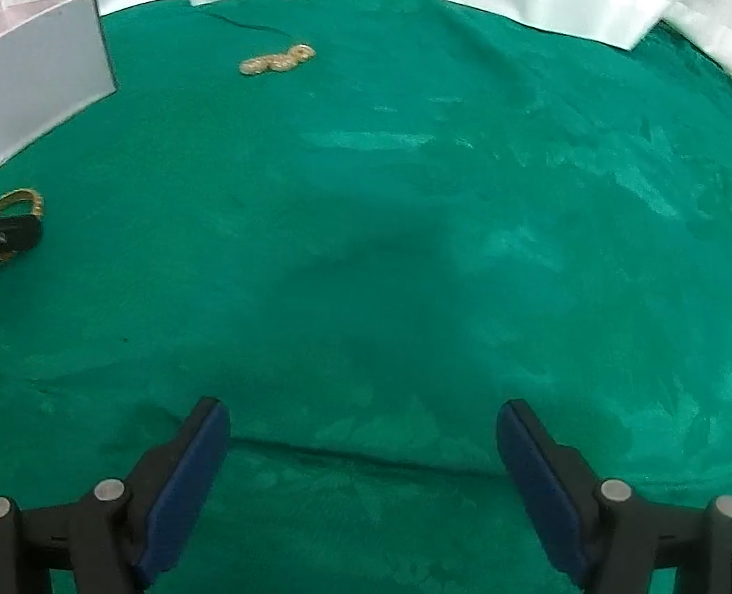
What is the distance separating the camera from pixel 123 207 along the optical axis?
19.5cm

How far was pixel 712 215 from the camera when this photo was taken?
0.20 metres

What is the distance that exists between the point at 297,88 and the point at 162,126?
0.10 metres

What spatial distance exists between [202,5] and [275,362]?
1.743ft

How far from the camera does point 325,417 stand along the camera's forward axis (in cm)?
13.0

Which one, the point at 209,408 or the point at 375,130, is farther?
the point at 375,130

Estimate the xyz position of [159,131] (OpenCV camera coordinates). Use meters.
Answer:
(-0.135, -0.107, 0.242)

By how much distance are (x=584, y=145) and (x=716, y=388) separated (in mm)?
164

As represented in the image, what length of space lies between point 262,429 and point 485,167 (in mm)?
166

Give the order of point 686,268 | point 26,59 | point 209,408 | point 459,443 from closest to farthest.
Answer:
point 209,408
point 459,443
point 686,268
point 26,59

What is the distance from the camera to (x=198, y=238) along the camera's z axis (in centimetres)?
17.7

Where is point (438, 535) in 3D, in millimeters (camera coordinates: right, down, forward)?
(21, 69, 109)

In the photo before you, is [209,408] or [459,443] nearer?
[209,408]

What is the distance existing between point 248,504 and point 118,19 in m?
0.65

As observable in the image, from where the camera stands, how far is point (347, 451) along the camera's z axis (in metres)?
0.12

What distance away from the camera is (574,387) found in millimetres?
137

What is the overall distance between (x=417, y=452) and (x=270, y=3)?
20.36 inches

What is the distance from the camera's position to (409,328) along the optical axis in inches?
5.93

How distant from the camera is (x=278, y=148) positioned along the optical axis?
22.1 centimetres

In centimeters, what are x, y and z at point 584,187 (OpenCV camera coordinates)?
(11.8, -5.8, 20.5)

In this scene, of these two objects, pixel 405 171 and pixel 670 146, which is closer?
pixel 405 171

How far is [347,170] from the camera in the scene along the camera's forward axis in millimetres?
207

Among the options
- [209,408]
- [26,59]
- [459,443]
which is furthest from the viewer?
[26,59]
